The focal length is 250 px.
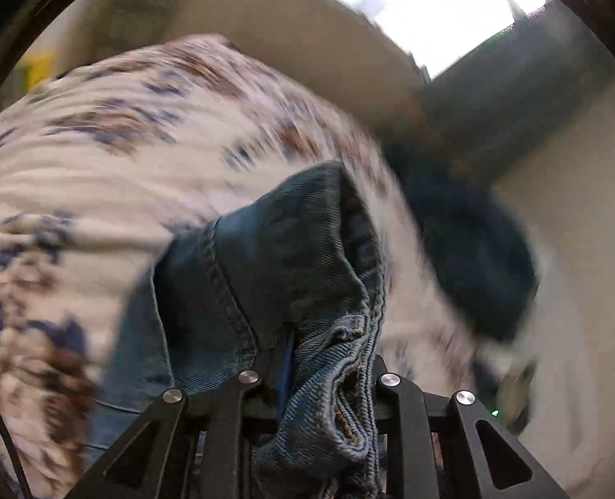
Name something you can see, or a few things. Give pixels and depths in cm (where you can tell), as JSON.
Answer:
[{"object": "beige wall", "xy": [315, 55], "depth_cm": 108.2}, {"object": "grey curtain", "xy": [531, 80]}, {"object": "pants", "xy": [291, 263], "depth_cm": 12.8}, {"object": "blanket", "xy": [122, 149], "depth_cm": 31.2}]

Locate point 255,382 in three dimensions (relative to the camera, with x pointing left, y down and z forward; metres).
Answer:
(0.019, 0.046, 0.077)

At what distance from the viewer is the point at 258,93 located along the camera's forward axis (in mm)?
754

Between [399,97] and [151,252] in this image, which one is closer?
[151,252]

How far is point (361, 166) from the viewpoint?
88.0 centimetres

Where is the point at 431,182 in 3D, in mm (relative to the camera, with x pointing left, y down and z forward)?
(-526, -292, 950)

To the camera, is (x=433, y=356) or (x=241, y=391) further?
(x=433, y=356)

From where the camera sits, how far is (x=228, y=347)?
0.150m

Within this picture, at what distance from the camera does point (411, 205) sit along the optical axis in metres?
0.909

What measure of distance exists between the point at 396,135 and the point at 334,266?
145.8 centimetres

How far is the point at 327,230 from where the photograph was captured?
12.0cm

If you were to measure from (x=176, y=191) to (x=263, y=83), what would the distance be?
747 mm

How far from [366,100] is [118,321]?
1.511 metres

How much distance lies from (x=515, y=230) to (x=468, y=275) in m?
0.474

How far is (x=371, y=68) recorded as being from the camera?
1105 millimetres

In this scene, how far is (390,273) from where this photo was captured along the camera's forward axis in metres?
0.593

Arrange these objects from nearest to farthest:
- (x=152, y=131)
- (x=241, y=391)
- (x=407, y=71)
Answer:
(x=241, y=391) → (x=152, y=131) → (x=407, y=71)

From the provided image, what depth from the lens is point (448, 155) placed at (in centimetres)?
134.1
